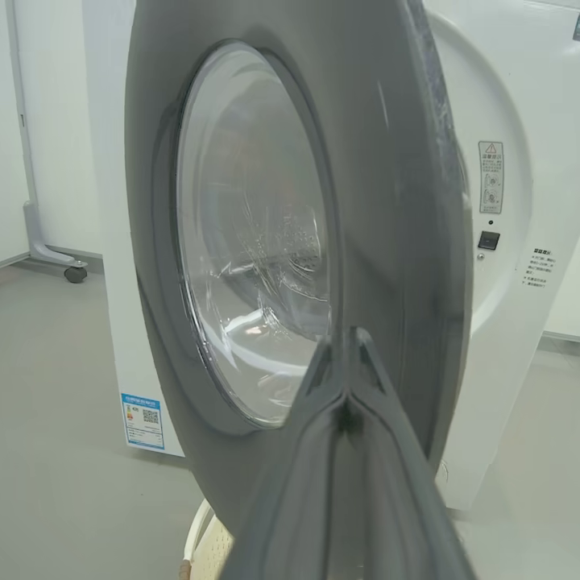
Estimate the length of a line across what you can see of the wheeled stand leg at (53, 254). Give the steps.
Actual span ≈ 24.4 cm
Opposite edges: (25, 222), (79, 283)
Span in pixels = √((79 - 25)² + (283 - 222)²) = 81 px
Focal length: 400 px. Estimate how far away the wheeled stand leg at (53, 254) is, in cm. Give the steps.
Depth = focal length × actual span / span in pixels = 400 × 24.4 / 81 = 120.5 cm
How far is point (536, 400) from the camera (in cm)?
99.8
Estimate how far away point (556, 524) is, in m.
0.667
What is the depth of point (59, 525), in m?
0.551
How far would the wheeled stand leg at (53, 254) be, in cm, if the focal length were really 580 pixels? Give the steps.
Depth = focal length × actual span / span in pixels = 580 × 24.4 / 81 = 174.7 cm
